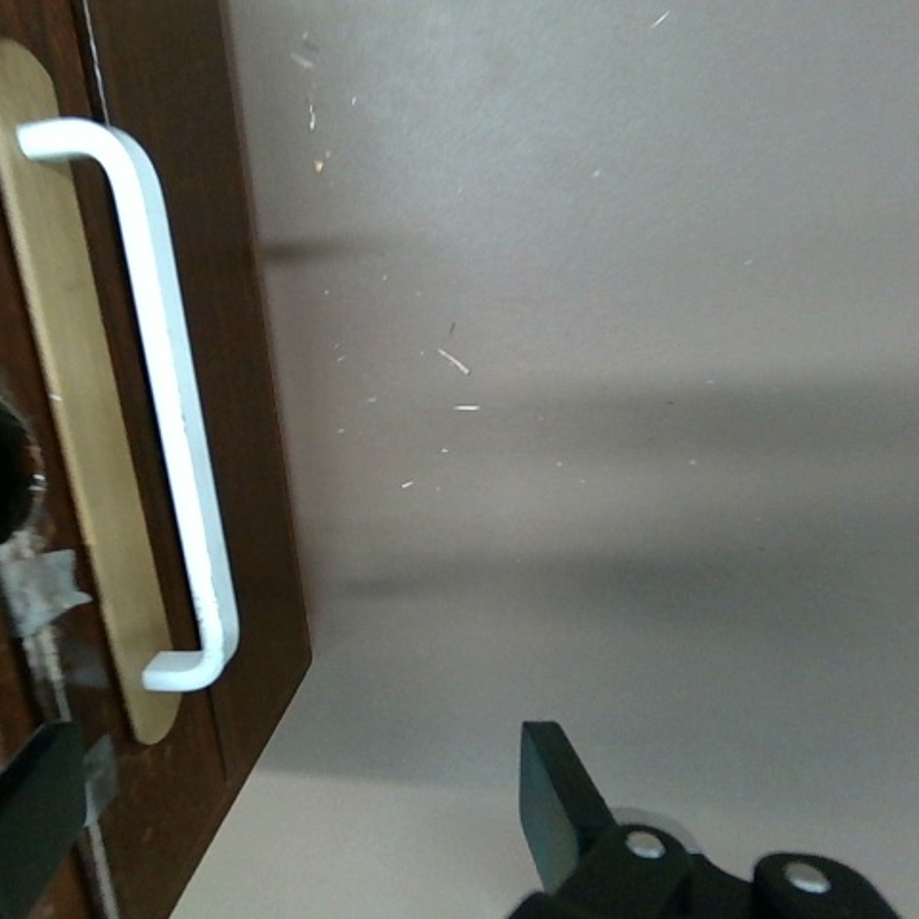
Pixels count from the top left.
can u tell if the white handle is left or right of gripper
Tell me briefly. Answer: Going by the photo, left.
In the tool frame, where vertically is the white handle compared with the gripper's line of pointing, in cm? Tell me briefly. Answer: Roughly 14.2 cm up.
